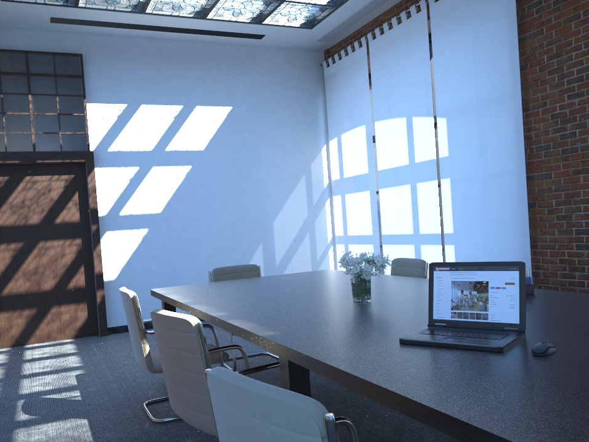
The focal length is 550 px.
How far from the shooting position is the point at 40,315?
6.99 m

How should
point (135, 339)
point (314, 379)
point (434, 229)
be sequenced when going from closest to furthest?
1. point (135, 339)
2. point (314, 379)
3. point (434, 229)

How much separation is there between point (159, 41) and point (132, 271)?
321 centimetres

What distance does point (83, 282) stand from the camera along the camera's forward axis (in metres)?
7.22

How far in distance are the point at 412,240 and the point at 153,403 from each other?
3930 mm

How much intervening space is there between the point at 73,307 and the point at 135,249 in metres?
1.09

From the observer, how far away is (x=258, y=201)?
325 inches

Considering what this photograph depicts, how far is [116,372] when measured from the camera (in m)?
5.19

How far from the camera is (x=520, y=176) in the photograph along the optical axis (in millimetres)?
5357

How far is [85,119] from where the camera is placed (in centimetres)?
720

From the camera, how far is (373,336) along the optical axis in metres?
2.26

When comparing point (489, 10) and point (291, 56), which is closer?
point (489, 10)

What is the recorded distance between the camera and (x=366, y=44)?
7.61 meters

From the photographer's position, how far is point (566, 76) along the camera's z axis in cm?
494

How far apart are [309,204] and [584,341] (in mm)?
6765

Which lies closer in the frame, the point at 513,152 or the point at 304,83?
the point at 513,152

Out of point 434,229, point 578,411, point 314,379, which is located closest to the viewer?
point 578,411

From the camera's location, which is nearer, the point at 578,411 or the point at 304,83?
the point at 578,411

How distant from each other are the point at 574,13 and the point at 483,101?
3.77ft

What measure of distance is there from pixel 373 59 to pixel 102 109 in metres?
3.69

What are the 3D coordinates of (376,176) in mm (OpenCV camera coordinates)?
(1270, -679, 8552)

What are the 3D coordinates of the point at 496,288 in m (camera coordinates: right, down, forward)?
(0.79, 0.27, 2.16)

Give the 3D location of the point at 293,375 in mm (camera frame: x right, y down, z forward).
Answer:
(-4, 674, 2386)
